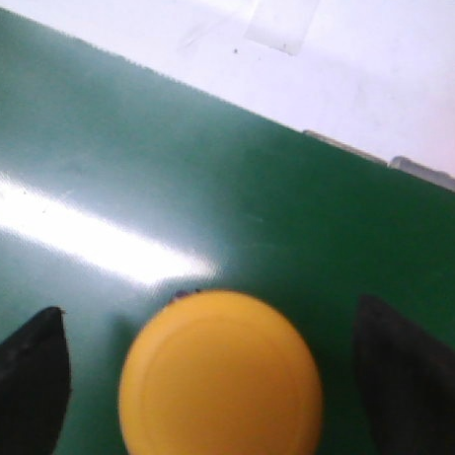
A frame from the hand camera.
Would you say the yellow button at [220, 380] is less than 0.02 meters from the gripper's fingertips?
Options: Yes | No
Yes
